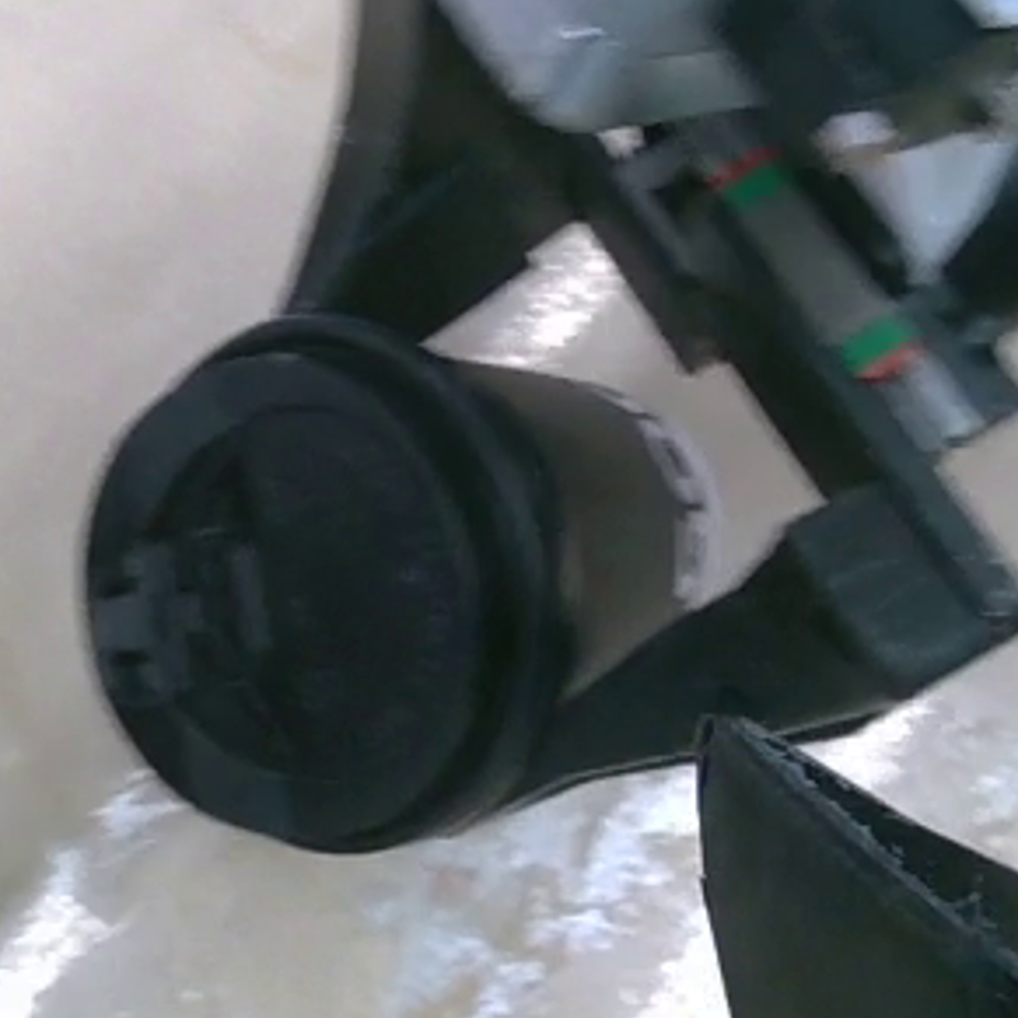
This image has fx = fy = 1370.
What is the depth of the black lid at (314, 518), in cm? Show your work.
Real size ≈ 8.5 cm
Endpoints: (304, 319), (331, 847)
Size in pixels = √((331 − 304)² + (847 − 319)²) = 529 px
Distance from the camera = focal length × real size / size in pixels = 1370 × 8.5 / 529 = 22.0 cm
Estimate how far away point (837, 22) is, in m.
0.112
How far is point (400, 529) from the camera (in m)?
0.206
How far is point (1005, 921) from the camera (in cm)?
8.8
